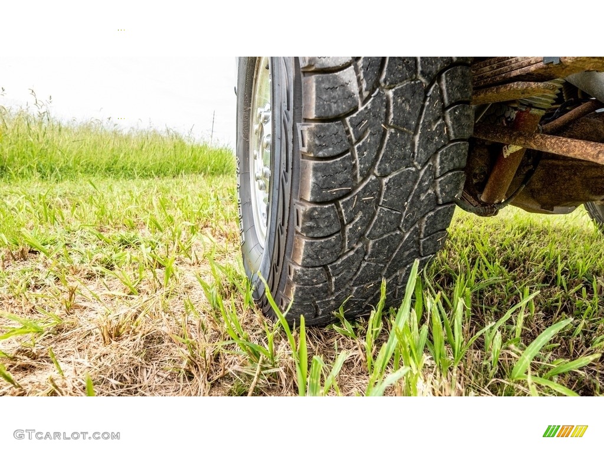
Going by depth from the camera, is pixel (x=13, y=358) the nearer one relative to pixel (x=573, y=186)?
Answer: yep
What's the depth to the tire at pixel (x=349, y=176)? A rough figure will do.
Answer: 60 cm
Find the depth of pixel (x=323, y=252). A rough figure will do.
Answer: 64 cm
